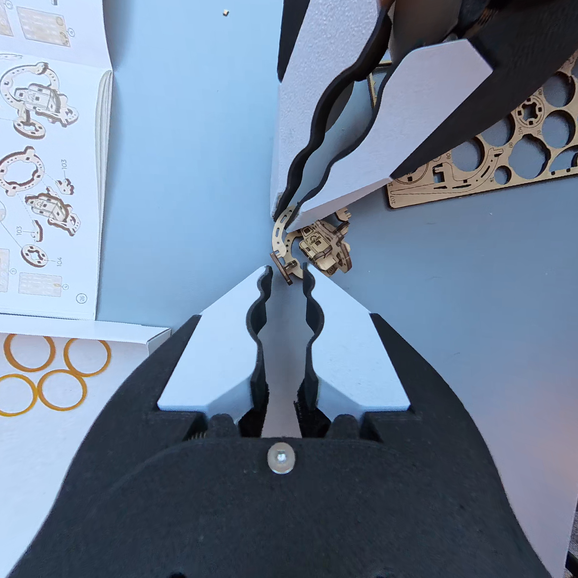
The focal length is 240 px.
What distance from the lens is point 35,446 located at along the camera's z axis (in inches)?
6.16

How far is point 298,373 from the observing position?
0.170 metres

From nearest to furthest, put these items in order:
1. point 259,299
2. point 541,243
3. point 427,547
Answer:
point 427,547 → point 259,299 → point 541,243

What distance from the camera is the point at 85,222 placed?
149 mm

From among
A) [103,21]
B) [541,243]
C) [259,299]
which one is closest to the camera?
[259,299]

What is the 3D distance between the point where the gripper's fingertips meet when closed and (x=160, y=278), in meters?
0.084

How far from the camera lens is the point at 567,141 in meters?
0.177

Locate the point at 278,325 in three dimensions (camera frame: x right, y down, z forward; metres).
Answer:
(-0.007, 0.025, 0.167)

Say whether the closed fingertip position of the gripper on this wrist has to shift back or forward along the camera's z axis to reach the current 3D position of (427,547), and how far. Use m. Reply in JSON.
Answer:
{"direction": "back", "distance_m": 0.113}

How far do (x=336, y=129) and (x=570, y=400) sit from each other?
0.272m

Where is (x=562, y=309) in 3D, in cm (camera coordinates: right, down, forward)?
(20.9, 1.5, 18.5)

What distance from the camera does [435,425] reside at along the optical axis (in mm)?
59

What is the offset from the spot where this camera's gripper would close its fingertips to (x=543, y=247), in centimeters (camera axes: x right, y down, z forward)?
(19.0, -1.7, 2.8)

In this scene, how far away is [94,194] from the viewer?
0.147m

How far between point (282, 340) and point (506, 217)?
0.607 feet

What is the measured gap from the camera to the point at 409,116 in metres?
0.089

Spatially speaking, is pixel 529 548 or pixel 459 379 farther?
pixel 459 379

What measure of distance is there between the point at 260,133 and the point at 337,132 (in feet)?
0.168

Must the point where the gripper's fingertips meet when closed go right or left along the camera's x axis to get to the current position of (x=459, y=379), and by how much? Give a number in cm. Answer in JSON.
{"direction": "right", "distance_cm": 12.8}

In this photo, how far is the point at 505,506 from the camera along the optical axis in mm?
47

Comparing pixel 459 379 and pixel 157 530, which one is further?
pixel 459 379

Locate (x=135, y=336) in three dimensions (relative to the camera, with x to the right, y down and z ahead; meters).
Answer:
(-0.084, 0.026, 0.134)

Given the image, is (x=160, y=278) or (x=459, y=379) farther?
(x=459, y=379)

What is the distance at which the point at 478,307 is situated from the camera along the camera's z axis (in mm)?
179

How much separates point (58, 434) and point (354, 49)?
0.849 feet

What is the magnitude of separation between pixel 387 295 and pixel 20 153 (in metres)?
0.242

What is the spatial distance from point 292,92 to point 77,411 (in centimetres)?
22.0
